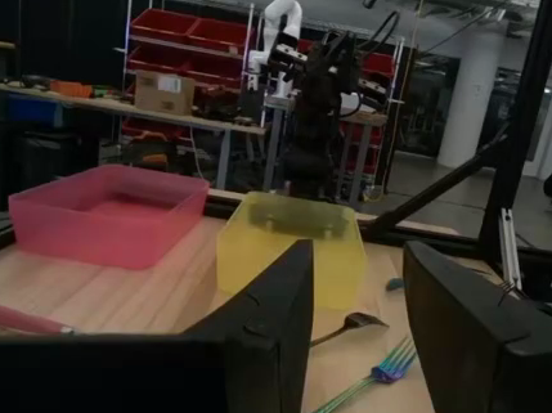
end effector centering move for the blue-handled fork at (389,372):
4.6 cm to the right, then 25.1 cm down
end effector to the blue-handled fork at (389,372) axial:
22.7 cm
